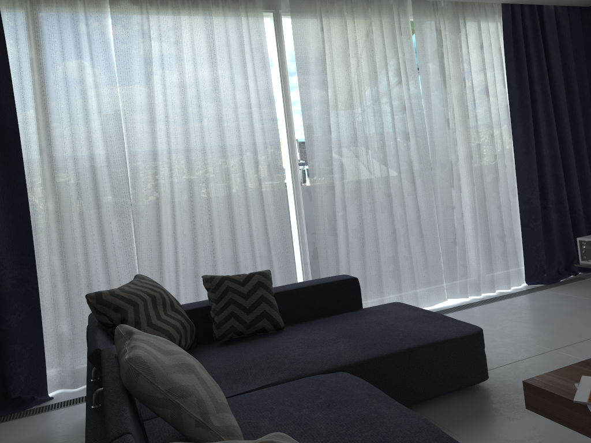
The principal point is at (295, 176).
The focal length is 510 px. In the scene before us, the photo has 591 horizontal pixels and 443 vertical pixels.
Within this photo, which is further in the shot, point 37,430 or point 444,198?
point 444,198

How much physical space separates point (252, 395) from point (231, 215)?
172 centimetres

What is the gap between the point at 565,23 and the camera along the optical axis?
490cm

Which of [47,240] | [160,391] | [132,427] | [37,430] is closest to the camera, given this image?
[132,427]

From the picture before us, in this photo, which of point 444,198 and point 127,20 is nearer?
point 127,20

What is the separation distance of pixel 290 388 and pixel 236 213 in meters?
1.78

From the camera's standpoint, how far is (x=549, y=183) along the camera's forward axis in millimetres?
4696

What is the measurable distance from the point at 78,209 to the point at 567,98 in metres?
4.45

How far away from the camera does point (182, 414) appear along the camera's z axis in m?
1.47

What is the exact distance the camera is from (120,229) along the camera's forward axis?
336 centimetres

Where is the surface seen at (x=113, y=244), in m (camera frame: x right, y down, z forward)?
(-1.20, 0.45, 3.37)

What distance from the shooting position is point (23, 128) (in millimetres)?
3183

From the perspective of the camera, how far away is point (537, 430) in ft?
6.95

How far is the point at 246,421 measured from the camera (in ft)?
5.81

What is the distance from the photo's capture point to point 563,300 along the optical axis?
3.99 meters

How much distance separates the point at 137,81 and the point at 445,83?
248 centimetres

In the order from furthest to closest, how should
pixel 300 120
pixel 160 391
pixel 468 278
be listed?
pixel 468 278 > pixel 300 120 > pixel 160 391

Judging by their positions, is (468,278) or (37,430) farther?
(468,278)

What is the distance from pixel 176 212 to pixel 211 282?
0.79m

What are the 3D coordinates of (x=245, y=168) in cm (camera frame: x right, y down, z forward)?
(-36, -5, 371)

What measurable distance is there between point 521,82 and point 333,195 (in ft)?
7.24

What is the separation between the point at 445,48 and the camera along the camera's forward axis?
4.39m

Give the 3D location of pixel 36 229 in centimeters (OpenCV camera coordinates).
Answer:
(-161, 33, 317)
